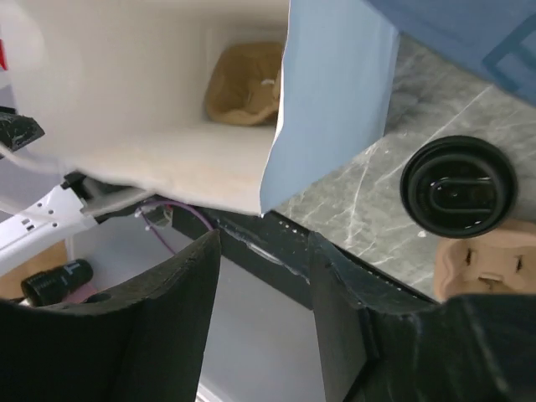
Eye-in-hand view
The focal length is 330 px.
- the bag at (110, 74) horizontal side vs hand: left
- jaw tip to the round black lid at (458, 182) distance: 7 in
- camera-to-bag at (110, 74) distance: 11 in
